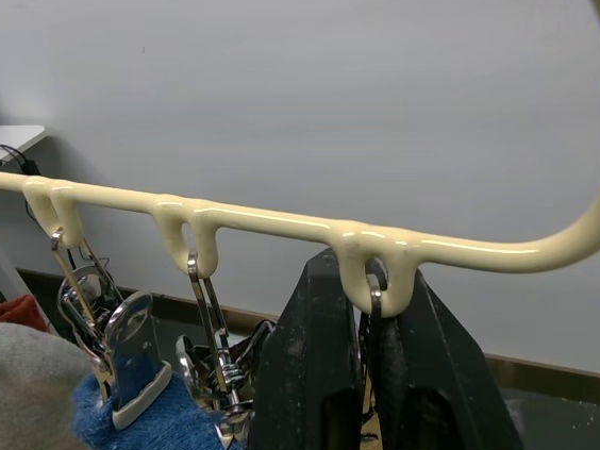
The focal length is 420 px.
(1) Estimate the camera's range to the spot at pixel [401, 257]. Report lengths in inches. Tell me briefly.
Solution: The depth is 2.7 in.
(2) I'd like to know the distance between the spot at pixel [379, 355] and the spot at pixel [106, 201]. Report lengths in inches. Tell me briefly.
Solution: They're about 2.7 in apart.
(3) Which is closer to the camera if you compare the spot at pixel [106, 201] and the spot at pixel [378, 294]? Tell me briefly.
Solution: It's the spot at pixel [378, 294].
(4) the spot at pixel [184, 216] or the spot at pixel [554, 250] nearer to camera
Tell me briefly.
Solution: The spot at pixel [554, 250] is nearer the lens.
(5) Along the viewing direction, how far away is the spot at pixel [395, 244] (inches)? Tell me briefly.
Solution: Looks like 2.7 in.
